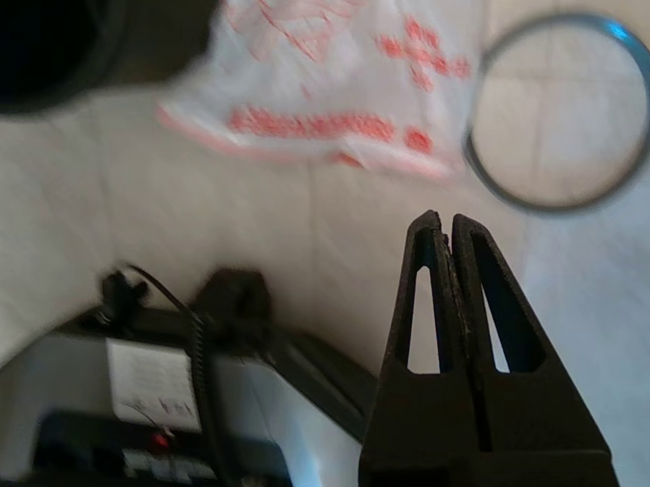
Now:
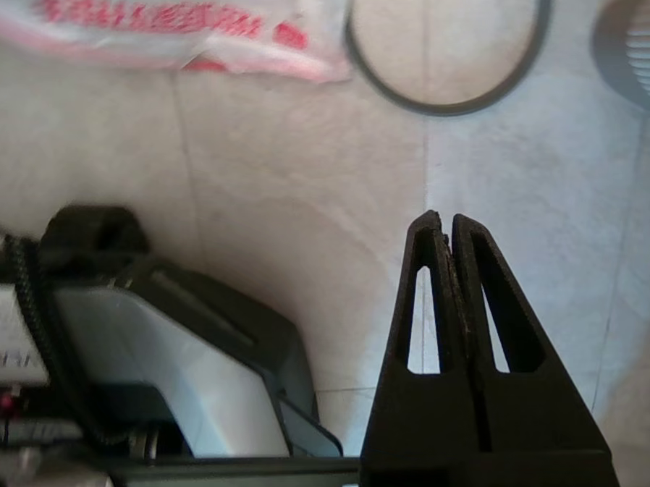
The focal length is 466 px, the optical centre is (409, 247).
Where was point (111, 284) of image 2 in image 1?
[259, 358]
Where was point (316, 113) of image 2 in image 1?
[430, 204]
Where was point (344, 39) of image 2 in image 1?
[465, 143]
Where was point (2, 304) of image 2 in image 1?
[175, 364]
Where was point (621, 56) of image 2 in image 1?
out of view
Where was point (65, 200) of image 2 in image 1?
[210, 259]
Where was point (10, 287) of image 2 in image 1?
[182, 351]
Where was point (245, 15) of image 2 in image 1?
[383, 123]
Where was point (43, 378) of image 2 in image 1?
[197, 427]
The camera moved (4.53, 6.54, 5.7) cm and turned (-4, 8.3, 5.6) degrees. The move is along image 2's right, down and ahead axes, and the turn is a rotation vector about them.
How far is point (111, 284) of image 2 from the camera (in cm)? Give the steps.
Same point in image 1: (259, 358)
Lens distortion: small
Corrected for the turn = (259, 358) rotated by (4, -8.3, -5.6) degrees = (194, 347)
Disparity in x = 194 - 111 = 83 px
Pixels from centre = 194 - 409 = -215 px
Depth = (focal length * move right - pixels from centre * move ahead) / disparity = (466 * 4.53 - (-215) * 5.7) / 83 = (2110.98 - (-1225.5)) / 83 = 3336.48 / 83 = 40.2 cm
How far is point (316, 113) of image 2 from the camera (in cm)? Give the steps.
Same point in image 1: (430, 204)
Lens distortion: small
Corrected for the turn = (430, 204) rotated by (4, -8.3, -5.6) degrees = (356, 172)
Disparity in y = 172 - 113 = 59 px
Pixels from centre = 172 - 247 = -75 px
Depth = (focal length * move down - pixels from centre * move ahead) / disparity = (466 * 6.54 - (-75) * 5.7) / 59 = (3047.64 - (-427.5)) / 59 = 3475.14 / 59 = 58.9 cm
